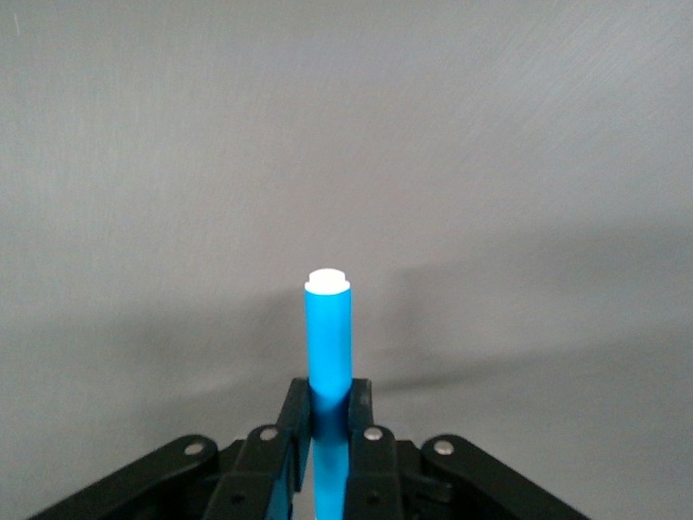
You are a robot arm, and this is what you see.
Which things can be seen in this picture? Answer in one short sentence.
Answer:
There is a blue, marker-like cylinder with a white end, a black gripper and a plain grey surface.
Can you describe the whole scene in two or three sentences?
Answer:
A black robotic gripper reaches up from the bottom of the view, holding a bright blue cylinder with a white tip upright between its fingers. Behind it is a plain, smooth grey surface with soft, blurry shadows across it.
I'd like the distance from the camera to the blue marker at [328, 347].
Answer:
13.8 cm
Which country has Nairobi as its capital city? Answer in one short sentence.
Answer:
Nairobi is the capital of Kenya.
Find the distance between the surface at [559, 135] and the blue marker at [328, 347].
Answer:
14.5 cm
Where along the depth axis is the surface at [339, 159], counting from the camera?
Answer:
19.6 cm
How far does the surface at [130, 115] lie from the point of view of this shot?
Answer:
19.5 cm
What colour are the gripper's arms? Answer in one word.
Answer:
Black
